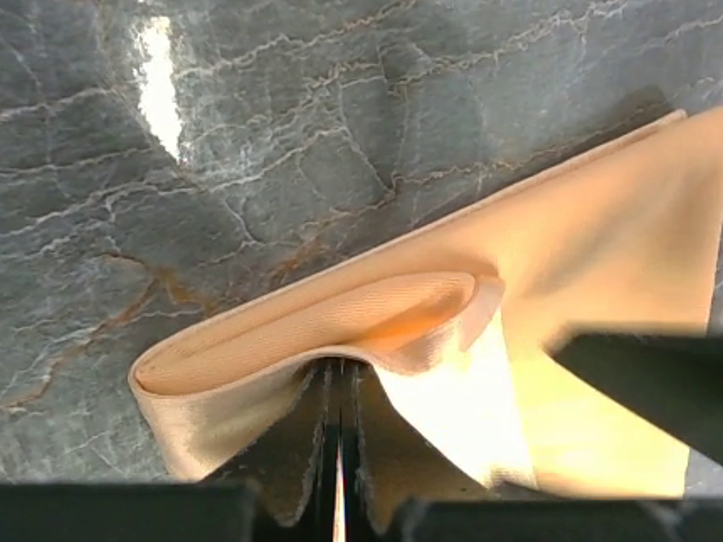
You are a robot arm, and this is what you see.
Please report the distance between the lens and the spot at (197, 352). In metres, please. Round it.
0.14

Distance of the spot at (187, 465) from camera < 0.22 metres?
yep

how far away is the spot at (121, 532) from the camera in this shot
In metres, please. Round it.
0.03

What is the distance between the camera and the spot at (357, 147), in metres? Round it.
0.14

